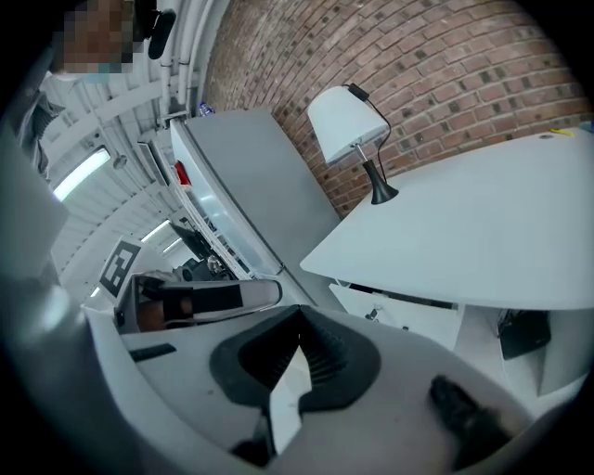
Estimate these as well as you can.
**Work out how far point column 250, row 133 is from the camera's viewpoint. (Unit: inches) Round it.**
24 inches

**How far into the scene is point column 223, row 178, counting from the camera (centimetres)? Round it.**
52 centimetres

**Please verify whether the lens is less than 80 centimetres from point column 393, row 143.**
yes

